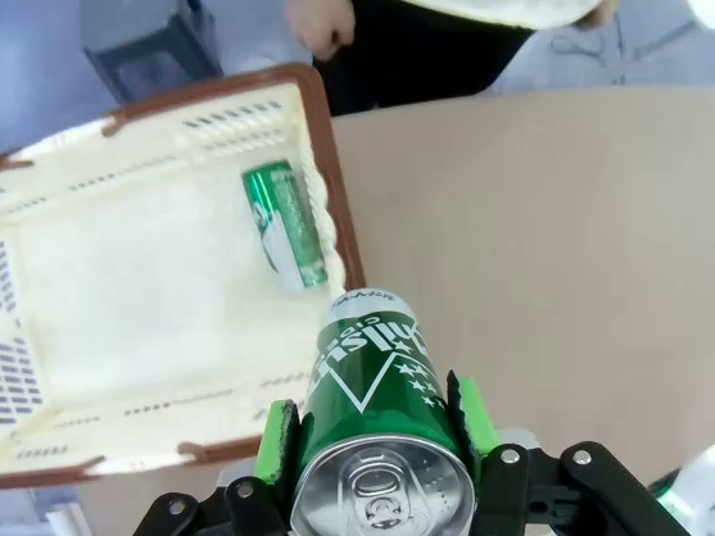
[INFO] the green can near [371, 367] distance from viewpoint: 14.3 centimetres
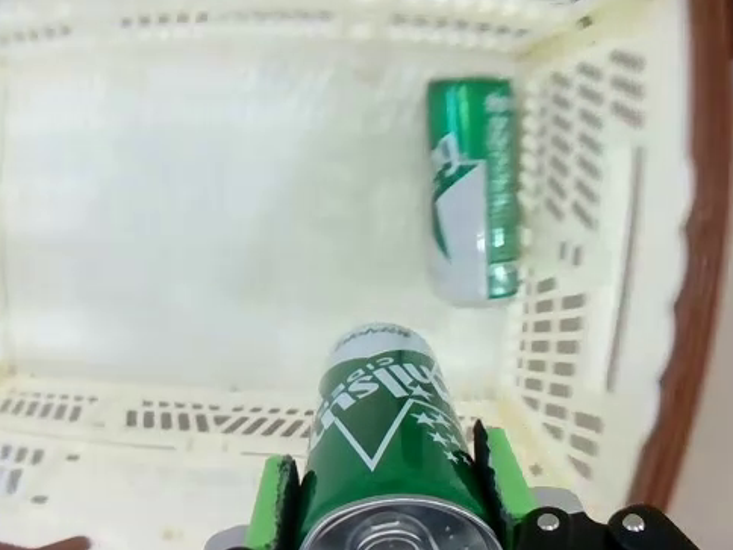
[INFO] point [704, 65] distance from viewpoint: 14.7 centimetres
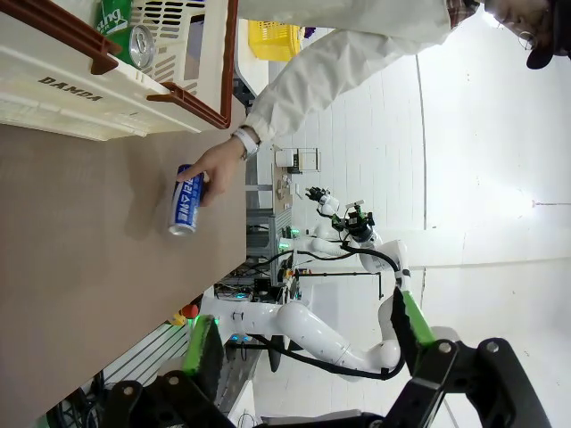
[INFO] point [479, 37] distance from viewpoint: 370.7 centimetres
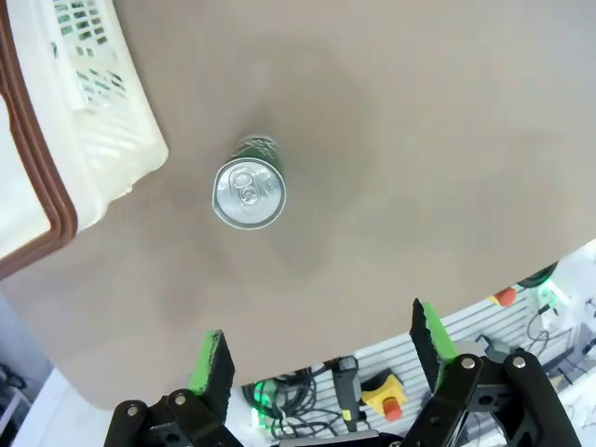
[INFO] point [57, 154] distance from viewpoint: 15.2 centimetres
